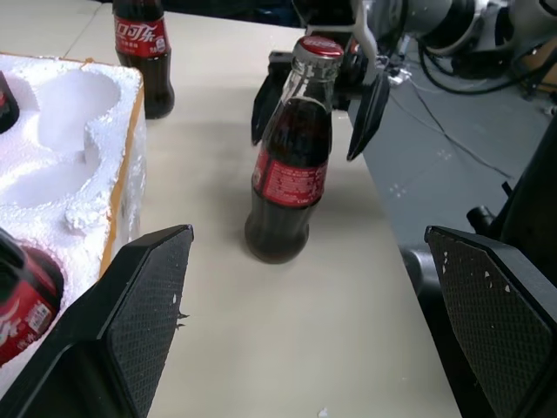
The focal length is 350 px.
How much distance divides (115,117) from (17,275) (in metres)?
0.13

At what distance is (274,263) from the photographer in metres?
0.29

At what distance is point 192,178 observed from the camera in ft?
1.13

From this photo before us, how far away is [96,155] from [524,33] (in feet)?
1.19

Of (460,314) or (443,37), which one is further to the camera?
(443,37)

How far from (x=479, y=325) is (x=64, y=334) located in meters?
0.08

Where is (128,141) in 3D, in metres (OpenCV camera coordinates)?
(-0.100, -0.046, 0.229)

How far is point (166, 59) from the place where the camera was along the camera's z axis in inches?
14.55

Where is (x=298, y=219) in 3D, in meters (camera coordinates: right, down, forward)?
(0.015, 0.006, 0.258)

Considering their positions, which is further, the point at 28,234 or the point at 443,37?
the point at 443,37

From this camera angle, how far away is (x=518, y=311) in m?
0.06

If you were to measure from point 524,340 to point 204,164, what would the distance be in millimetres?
330

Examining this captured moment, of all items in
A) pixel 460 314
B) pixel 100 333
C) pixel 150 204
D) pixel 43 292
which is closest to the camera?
pixel 100 333

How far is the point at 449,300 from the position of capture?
0.09m

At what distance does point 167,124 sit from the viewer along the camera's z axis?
15.62 inches

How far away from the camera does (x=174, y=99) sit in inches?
16.26

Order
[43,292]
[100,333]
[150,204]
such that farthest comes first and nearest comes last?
1. [150,204]
2. [43,292]
3. [100,333]

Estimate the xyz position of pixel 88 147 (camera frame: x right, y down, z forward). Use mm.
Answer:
(-123, -41, 222)

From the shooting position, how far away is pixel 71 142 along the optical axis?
9.92 inches

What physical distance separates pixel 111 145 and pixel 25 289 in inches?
4.20

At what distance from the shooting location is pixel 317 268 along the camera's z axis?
0.981ft

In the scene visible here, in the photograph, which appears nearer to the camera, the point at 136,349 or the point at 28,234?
the point at 136,349

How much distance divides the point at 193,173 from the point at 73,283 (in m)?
0.20
